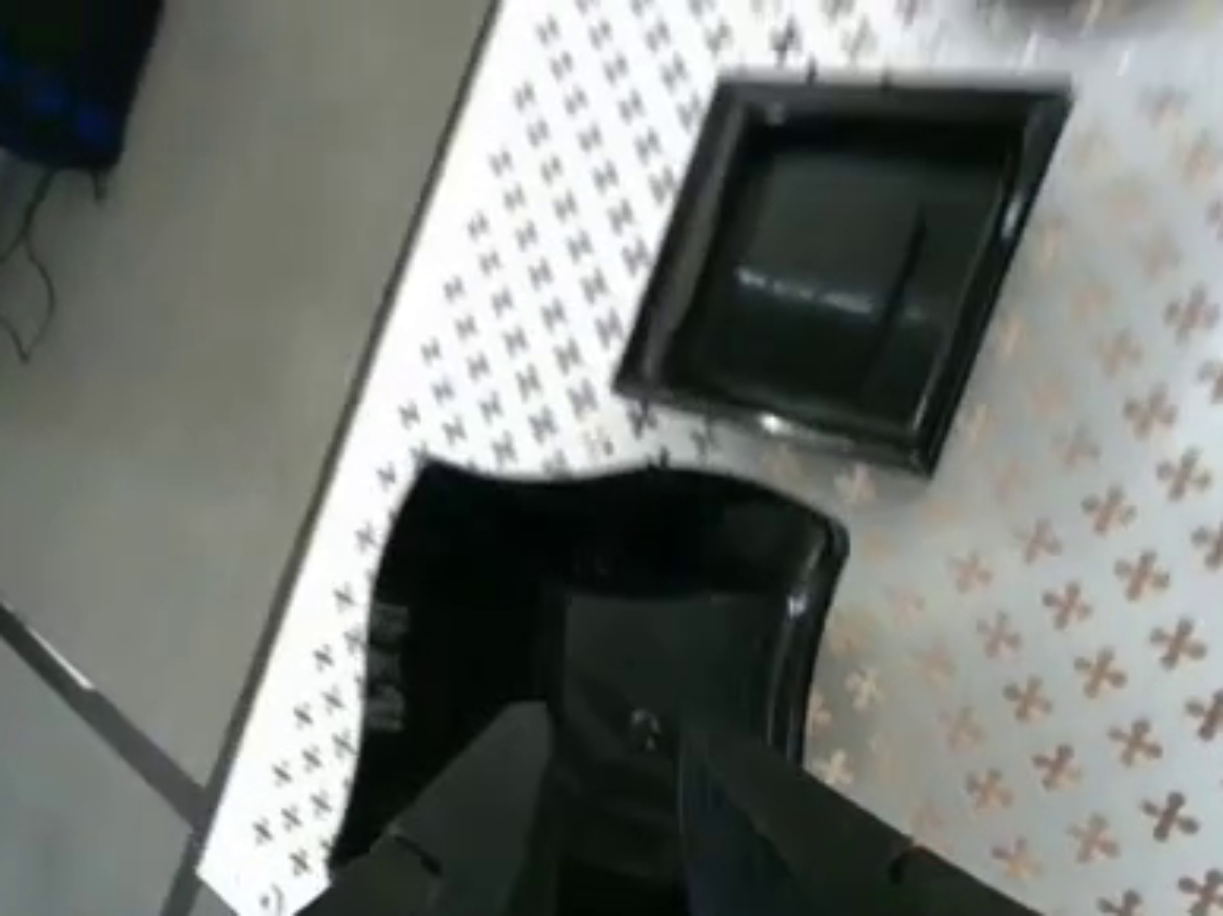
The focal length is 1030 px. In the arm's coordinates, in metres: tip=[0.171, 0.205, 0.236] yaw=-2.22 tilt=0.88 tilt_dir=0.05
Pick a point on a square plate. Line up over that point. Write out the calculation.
Square plate: at (861, 187)
Where the gripper would land: (889, 796)
Offset right in the image: about 0.013 m (measured parallel to the ground, though from here the point appears left of the landing spot)
Offset up in the image: about 0.102 m
Image right, in the arm's axes = (cos(yaw), sin(yaw)) = (cos(-2.22), sin(-2.22)) = (-0.605, -0.797)
Image up, in the arm's axes = (-sin(yaw), cos(yaw)) = (0.797, -0.605)
Move = offset right * image right + offset up * image up = 0.013 * (-0.605, -0.797) + 0.102 * (0.797, -0.605) = (0.073, -0.072) m
Target = tip + move = (0.171, 0.205) + (0.073, -0.072) = (0.244, 0.133) m
Distance to move = sqrt(0.073^2 + (-0.072)^2) = 0.103 m
Lined up before moving (within 0.02 m)? 0.103 >= 0.02, so no
